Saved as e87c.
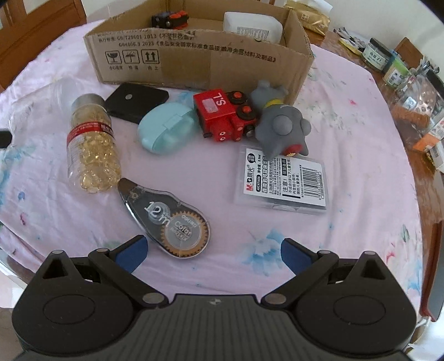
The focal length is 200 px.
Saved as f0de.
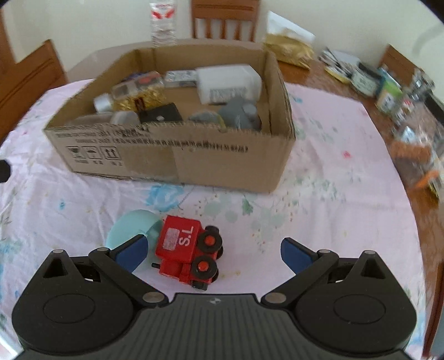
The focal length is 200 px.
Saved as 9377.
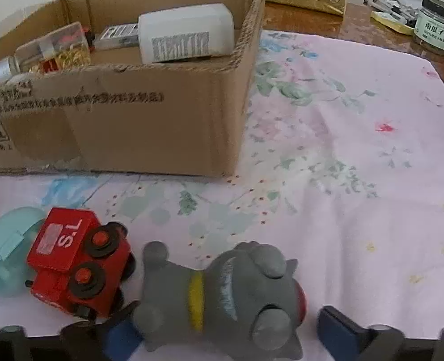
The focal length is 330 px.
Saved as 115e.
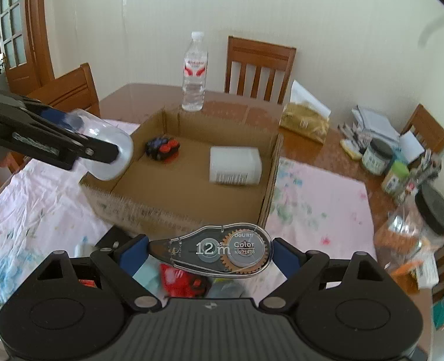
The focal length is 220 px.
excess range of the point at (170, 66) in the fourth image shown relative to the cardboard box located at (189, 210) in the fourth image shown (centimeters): 95.5
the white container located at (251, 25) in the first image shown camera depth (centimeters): 22.9
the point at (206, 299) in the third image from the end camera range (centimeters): 5.6
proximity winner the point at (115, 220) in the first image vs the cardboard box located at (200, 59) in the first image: point at (115, 220) in the first image
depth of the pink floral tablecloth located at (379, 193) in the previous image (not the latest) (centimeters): 20.3
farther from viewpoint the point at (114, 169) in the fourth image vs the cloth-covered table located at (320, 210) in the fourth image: cloth-covered table located at (320, 210) in the fourth image
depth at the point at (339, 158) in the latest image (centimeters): 49.5
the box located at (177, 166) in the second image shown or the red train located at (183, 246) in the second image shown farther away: box
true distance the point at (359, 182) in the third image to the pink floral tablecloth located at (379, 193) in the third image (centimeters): 1.6
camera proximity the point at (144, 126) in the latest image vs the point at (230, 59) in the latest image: point at (144, 126) in the latest image
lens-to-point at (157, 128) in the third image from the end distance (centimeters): 14.8
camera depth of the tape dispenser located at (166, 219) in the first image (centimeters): 14.8
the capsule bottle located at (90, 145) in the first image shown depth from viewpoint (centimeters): 13.3
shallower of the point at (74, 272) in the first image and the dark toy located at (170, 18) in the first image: point at (74, 272) in the first image
